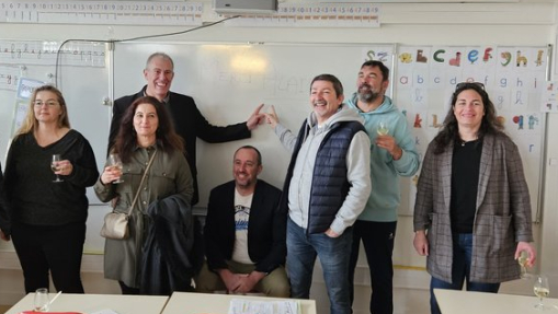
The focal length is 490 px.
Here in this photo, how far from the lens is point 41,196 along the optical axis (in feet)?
8.50

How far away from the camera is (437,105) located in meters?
3.34

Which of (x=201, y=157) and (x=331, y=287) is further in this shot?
(x=201, y=157)

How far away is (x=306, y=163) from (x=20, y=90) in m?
2.19

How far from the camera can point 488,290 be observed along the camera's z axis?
262 centimetres

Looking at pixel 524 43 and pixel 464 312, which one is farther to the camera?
pixel 524 43

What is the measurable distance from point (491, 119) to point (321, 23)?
1293mm

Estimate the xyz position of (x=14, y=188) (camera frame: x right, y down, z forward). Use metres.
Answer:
(-1.44, 0.17, 2.62)

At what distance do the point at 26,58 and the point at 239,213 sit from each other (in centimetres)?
187

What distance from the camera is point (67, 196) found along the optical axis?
103 inches

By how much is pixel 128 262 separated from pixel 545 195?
8.86 ft

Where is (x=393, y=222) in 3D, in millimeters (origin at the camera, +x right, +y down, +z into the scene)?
(681, 393, 3028)

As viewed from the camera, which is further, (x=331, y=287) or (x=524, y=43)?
(x=524, y=43)

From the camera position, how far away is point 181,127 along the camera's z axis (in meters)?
3.24

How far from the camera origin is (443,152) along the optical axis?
8.58ft

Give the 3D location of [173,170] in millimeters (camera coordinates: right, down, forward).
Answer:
(-582, 72, 2698)

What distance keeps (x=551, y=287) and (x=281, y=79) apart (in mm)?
2288

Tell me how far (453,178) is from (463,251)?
0.38 metres

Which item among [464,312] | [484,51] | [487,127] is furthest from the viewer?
[484,51]

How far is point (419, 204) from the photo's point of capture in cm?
271

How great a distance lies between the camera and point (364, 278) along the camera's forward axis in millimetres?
3459

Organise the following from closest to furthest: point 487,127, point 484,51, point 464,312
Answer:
point 464,312, point 487,127, point 484,51

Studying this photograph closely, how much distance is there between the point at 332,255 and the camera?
255 cm
